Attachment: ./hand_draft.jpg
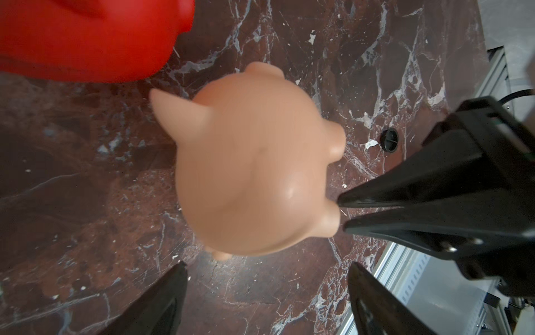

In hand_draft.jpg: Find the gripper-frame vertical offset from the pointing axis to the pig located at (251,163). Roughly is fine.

Up: 5 cm.

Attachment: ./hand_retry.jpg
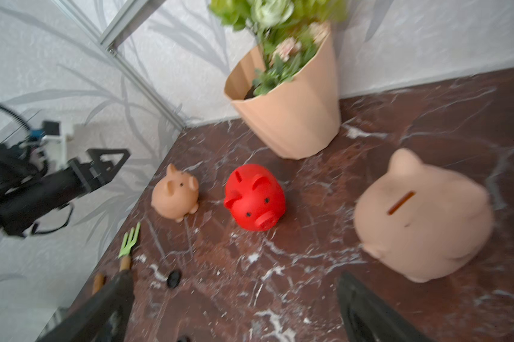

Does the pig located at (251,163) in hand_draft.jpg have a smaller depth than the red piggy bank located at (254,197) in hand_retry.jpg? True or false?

True.

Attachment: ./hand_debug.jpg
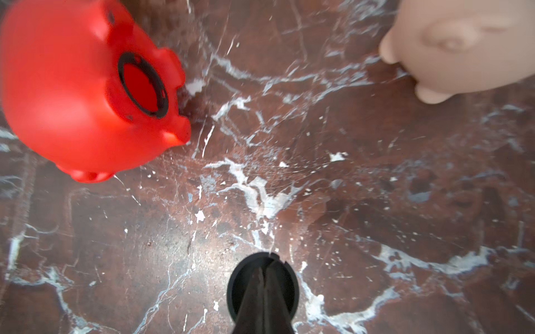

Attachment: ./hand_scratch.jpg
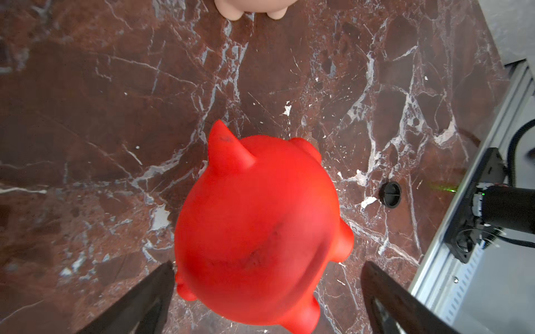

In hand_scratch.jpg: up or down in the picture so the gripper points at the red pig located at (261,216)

Up.

